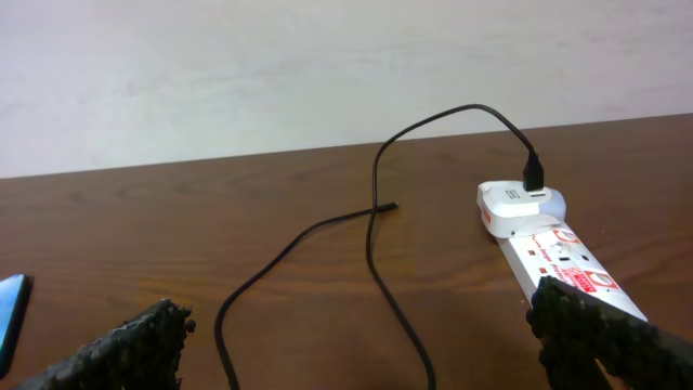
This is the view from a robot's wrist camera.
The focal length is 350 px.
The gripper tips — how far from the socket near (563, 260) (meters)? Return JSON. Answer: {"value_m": 0.269}
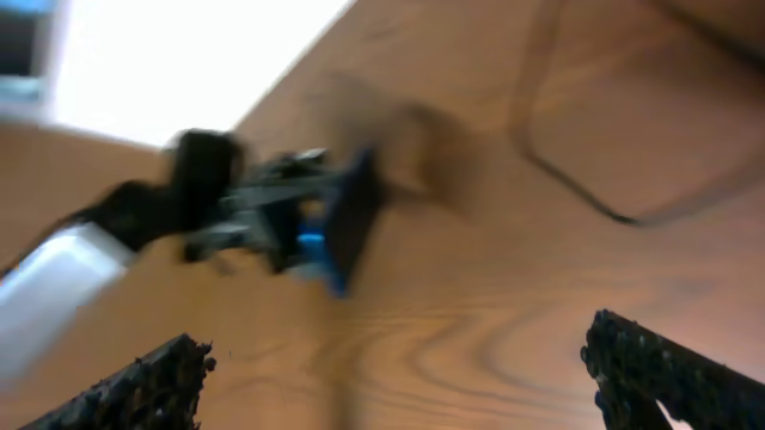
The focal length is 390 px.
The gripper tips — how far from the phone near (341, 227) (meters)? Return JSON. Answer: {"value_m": 0.226}
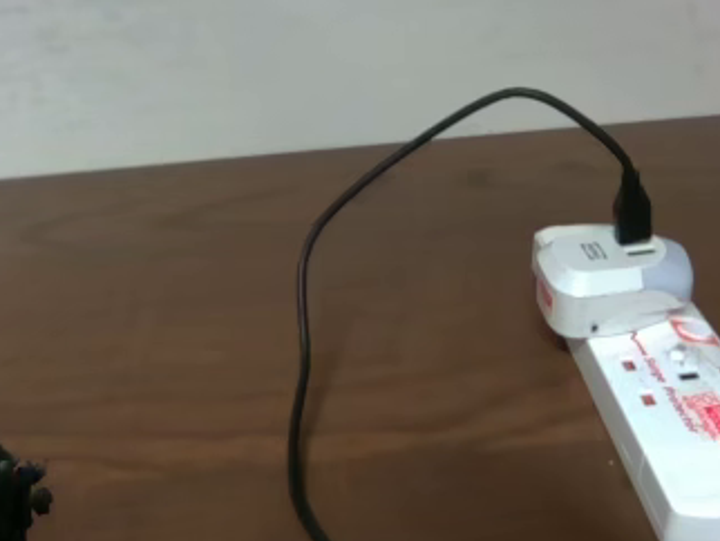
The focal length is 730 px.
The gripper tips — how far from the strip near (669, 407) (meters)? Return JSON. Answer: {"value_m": 0.236}
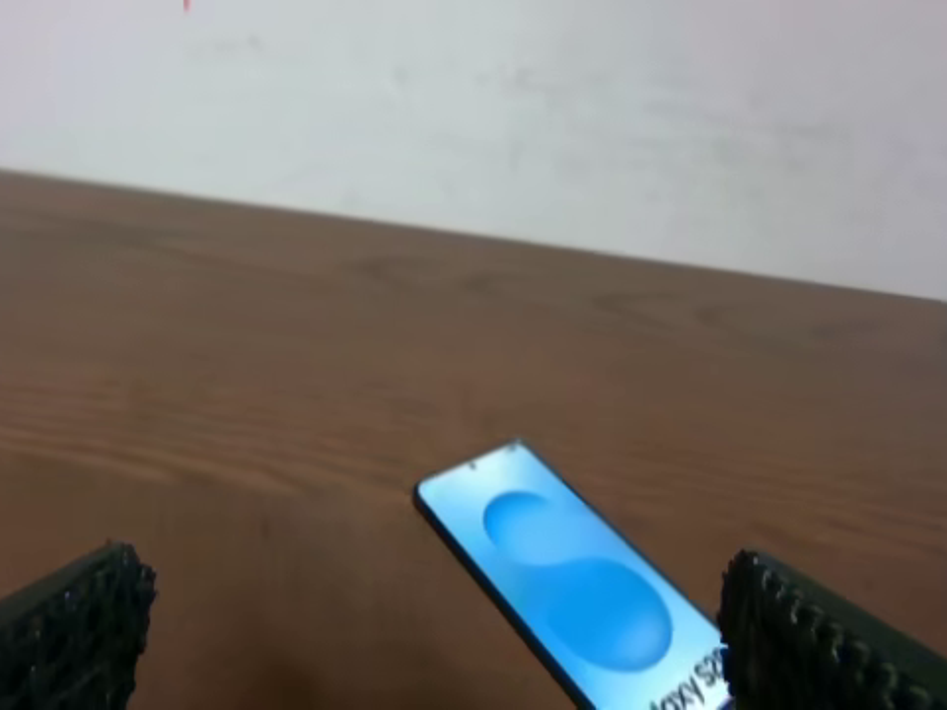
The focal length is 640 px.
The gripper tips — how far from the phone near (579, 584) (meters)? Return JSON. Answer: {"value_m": 0.211}
